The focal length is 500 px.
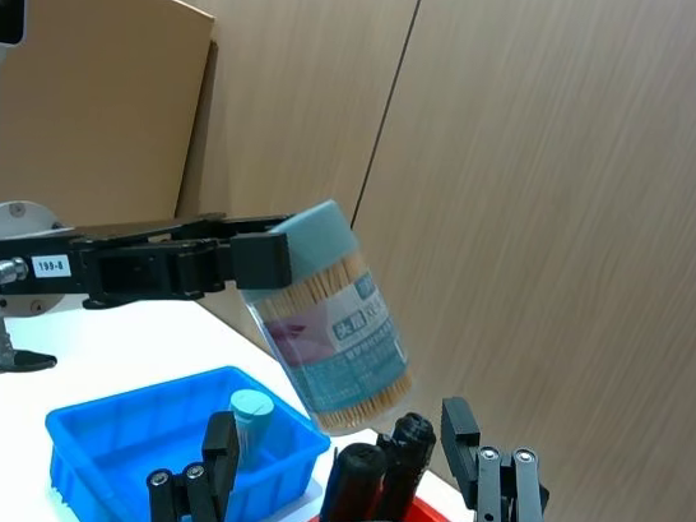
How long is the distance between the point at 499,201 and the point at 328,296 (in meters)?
0.47

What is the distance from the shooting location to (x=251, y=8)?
792 millimetres

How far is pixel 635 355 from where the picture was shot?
1.720ft

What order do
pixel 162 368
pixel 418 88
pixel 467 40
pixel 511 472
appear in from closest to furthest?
pixel 511 472 < pixel 467 40 < pixel 418 88 < pixel 162 368

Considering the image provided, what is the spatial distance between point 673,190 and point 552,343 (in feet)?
0.65

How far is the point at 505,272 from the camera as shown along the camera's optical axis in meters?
0.60

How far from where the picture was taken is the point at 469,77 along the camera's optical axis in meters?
0.61

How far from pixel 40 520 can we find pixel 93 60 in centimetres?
59.5

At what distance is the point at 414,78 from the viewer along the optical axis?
0.65 metres

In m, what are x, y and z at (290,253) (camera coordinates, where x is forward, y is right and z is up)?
(0.167, -0.019, 0.003)

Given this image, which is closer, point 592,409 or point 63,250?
point 63,250

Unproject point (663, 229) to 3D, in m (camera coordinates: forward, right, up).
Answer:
(0.506, 0.312, 0.032)

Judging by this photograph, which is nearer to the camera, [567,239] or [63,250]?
[63,250]

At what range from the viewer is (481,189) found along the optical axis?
2.003ft

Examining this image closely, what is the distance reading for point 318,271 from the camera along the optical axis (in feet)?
0.56

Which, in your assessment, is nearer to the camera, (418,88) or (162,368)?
(418,88)

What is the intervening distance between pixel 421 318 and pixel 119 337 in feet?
1.46

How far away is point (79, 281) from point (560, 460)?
1.824 feet

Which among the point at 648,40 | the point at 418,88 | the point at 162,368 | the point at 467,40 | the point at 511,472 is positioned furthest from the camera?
the point at 162,368

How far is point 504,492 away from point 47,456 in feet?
1.68

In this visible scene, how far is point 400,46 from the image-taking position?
0.65m

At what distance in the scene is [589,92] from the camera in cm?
53.9

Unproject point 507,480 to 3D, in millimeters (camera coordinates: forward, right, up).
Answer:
(138, 44, -60)
